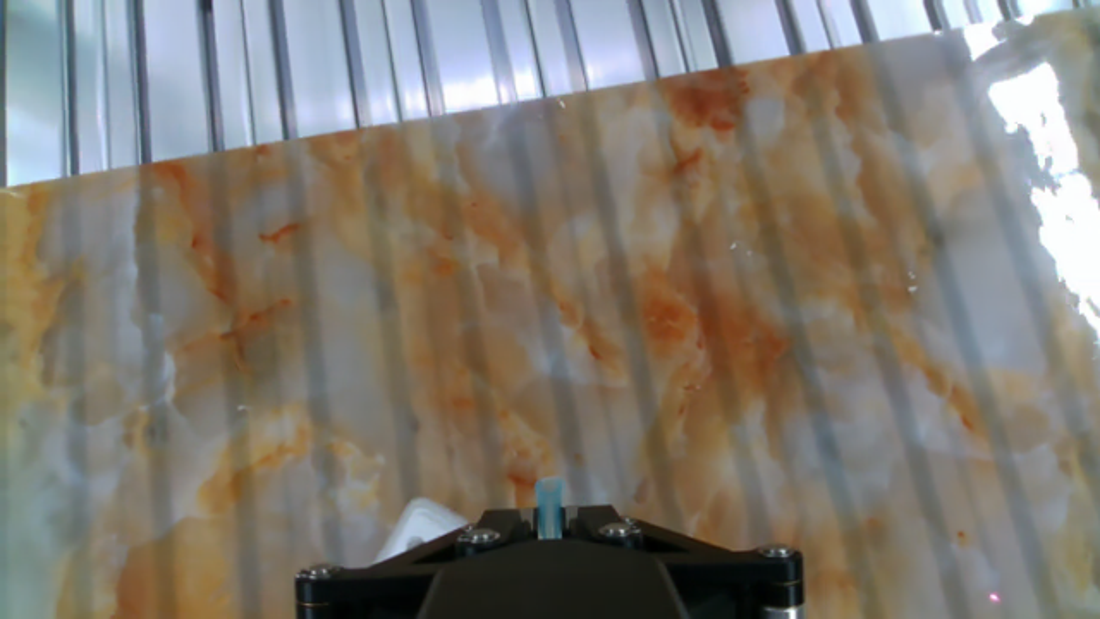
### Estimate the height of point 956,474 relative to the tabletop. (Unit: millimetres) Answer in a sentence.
It's 0 millimetres up.

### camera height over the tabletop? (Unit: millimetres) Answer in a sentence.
It's 378 millimetres up.

